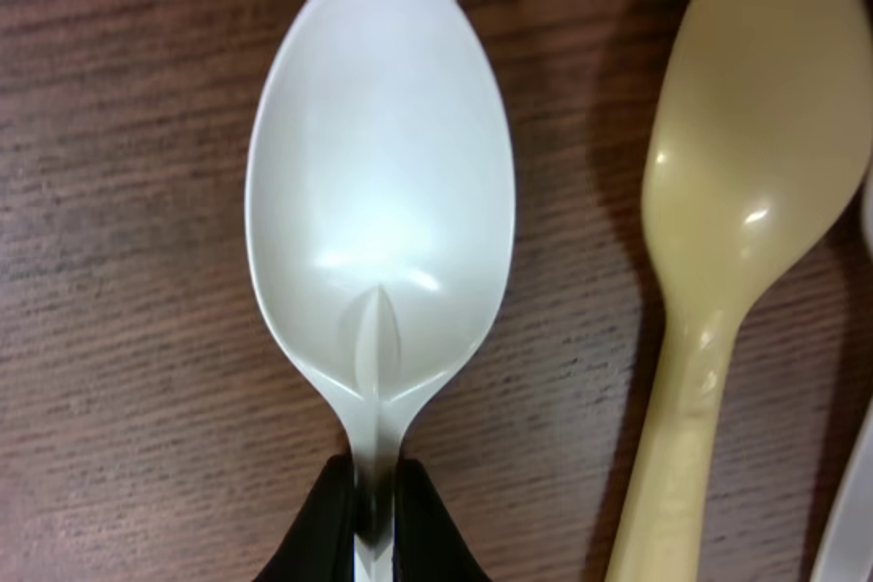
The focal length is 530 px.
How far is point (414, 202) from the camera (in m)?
0.075
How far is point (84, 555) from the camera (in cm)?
10.0
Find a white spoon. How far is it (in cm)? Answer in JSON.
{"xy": [379, 212], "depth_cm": 7.6}
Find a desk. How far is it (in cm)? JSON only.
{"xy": [41, 291], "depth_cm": 8.4}
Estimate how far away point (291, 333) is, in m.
0.083
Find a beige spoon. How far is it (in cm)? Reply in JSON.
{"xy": [749, 194], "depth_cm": 7.7}
